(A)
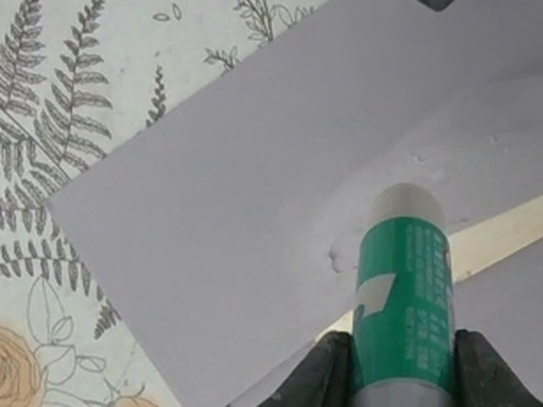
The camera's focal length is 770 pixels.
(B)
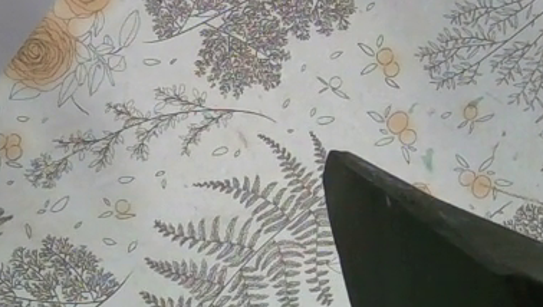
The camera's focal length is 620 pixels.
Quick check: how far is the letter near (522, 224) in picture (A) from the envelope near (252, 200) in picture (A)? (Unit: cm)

8.9

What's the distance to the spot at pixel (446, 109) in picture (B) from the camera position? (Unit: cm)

36.5

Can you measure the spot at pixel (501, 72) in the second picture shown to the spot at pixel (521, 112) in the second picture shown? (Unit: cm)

2.6

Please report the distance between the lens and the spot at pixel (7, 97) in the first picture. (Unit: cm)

27.7

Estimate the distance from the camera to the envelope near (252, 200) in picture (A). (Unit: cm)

25.9

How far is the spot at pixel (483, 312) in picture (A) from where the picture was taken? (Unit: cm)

24.5

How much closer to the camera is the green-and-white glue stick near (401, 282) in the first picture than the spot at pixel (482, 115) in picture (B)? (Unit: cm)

23.3

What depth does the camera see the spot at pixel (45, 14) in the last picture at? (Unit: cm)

29.6

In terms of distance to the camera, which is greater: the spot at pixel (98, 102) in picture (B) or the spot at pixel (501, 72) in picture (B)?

spot at pixel (501, 72) in picture (B)

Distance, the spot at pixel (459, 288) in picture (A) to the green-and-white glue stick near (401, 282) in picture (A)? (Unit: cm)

11.6

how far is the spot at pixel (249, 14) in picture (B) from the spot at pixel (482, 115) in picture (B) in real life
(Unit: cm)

14.3

